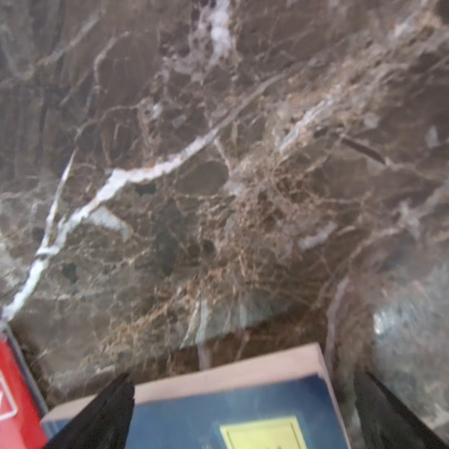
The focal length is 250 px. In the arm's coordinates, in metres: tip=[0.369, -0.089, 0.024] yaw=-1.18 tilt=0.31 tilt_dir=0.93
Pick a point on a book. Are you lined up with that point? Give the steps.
Book: pixel (261, 403)
Where the gripper would land: (240, 368)
Error right in the picture: about 0.009 m
Error up in the picture: about -0.008 m
Picture right, in the arm's axes = (cos(yaw), sin(yaw)) = (cos(-1.18), sin(-1.18)) = (0.381, -0.925)
Picture up, in the arm's axes = (-sin(yaw), cos(yaw)) = (0.925, 0.381)
Move = error right * picture right + error up * picture up = 0.009 * (0.381, -0.925) + (-0.008) * (0.925, 0.381) = (-0.004, -0.011) m
Goal = tip + move = (0.369, -0.089) + (-0.004, -0.011) = (0.365, -0.100) m
Length of the move = sqrt((-0.004)^2 + (-0.011)^2) = 0.012 m
Lined up (within 0.02 m)? 0.012 < 0.02, so yes
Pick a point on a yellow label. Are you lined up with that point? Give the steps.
Yellow label: pixel (268, 434)
Where the gripper would land: (240, 368)
Error right in the picture: about 0.012 m
Error up in the picture: about -0.020 m
Picture right, in the arm's axes = (cos(yaw), sin(yaw)) = (cos(-1.18), sin(-1.18)) = (0.381, -0.925)
Picture up, in the arm's axes = (-sin(yaw), cos(yaw)) = (0.925, 0.381)
Move = error right * picture right + error up * picture up = 0.012 * (0.381, -0.925) + (-0.020) * (0.925, 0.381) = (-0.014, -0.019) m
Goal = tip + move = (0.369, -0.089) + (-0.014, -0.019) = (0.355, -0.108) m
Length of the move = sqrt((-0.014)^2 + (-0.019)^2) = 0.024 m
Lined up (within 0.02 m)? 0.024 >= 0.02, so no
